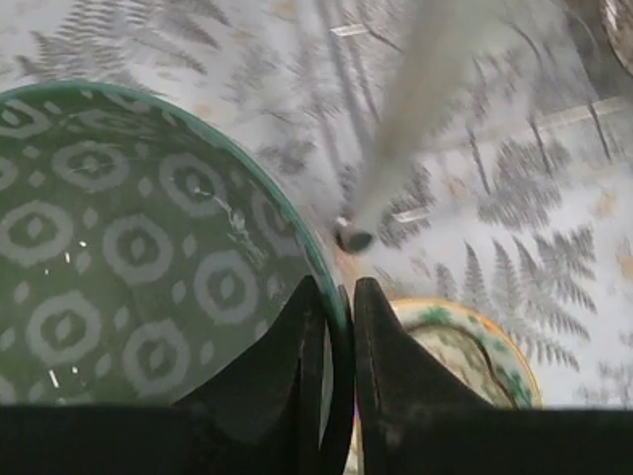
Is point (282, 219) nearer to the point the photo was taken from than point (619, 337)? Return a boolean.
True
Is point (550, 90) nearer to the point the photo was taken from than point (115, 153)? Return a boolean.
False
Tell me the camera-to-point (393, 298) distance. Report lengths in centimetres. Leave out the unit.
38.5
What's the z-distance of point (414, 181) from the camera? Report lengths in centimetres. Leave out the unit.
39.7
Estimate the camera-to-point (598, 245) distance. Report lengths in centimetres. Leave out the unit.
39.3
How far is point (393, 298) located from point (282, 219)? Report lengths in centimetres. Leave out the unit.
24.5
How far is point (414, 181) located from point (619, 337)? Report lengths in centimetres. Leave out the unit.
16.2
